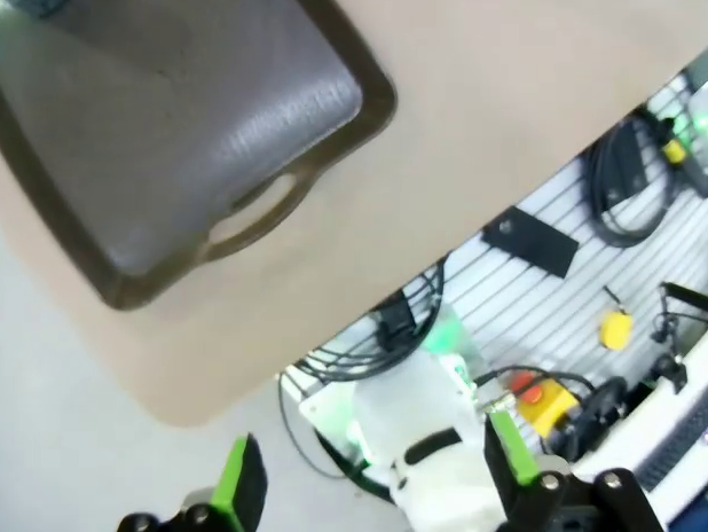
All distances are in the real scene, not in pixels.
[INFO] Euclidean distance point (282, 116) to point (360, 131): 62 millimeters
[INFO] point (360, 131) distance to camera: 312 millimeters
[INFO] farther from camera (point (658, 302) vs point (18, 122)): point (658, 302)
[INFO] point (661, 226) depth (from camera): 614 millimeters
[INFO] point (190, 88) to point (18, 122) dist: 152 millimeters
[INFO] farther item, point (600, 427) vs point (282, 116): point (600, 427)
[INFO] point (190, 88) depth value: 280 millimeters
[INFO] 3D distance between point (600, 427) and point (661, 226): 379 millimeters
